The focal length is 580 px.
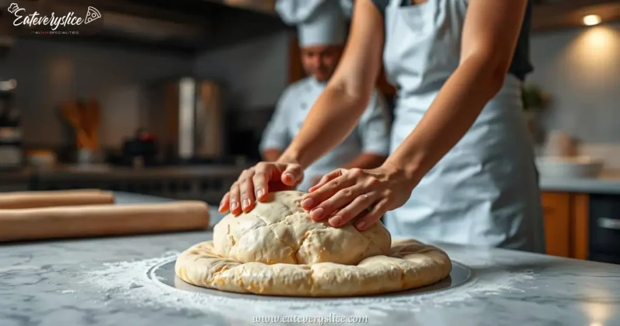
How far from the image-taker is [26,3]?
91.5 inches

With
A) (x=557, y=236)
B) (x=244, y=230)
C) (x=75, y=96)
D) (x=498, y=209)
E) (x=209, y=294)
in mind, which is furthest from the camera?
(x=75, y=96)

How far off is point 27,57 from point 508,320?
420 cm

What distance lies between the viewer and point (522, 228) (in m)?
1.20

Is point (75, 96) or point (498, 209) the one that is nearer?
point (498, 209)

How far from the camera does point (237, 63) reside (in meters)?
4.66

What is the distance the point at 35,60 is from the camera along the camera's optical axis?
410 cm

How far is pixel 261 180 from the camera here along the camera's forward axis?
2.93 feet

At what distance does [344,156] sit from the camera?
2725 millimetres

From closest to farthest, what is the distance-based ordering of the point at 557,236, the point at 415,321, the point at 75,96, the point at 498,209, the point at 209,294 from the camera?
the point at 415,321
the point at 209,294
the point at 498,209
the point at 557,236
the point at 75,96

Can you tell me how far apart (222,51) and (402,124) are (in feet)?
11.9

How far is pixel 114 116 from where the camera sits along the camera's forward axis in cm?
446

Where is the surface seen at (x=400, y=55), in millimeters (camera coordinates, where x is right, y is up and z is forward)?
(211, 250, 1356)

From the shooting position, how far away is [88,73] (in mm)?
4340

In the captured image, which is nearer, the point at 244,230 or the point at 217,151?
the point at 244,230

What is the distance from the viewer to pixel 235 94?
4664 millimetres

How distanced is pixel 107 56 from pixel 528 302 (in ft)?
14.1

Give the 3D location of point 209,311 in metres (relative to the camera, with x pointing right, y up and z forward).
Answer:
(-0.10, -0.15, 0.60)

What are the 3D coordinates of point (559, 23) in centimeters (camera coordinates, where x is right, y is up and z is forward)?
(121, 68, 283)

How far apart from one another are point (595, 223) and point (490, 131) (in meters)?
1.20

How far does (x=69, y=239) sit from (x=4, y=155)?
8.38ft

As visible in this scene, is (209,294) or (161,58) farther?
(161,58)

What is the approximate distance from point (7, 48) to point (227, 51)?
5.60 feet
